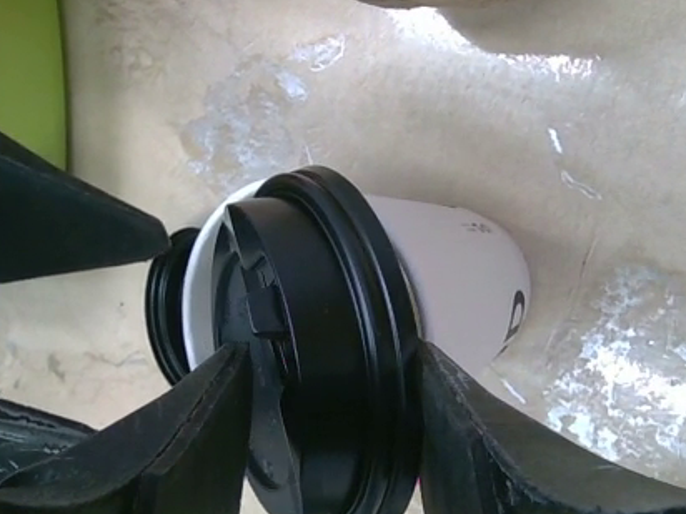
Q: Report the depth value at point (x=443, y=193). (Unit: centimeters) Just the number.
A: 27.2
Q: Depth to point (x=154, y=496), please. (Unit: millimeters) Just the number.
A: 71
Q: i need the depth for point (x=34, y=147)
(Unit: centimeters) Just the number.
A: 38.7
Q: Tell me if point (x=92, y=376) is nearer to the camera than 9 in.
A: no
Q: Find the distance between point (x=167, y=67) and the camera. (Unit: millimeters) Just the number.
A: 361
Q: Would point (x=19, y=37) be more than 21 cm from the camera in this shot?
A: yes
